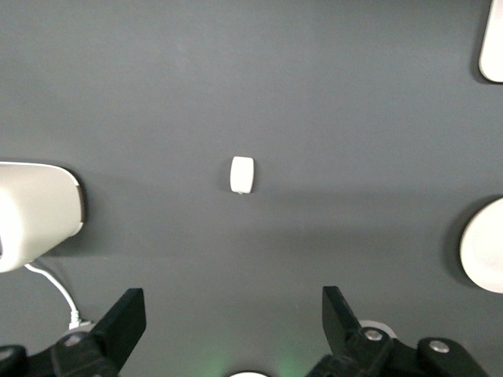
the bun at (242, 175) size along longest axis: 6.5 cm
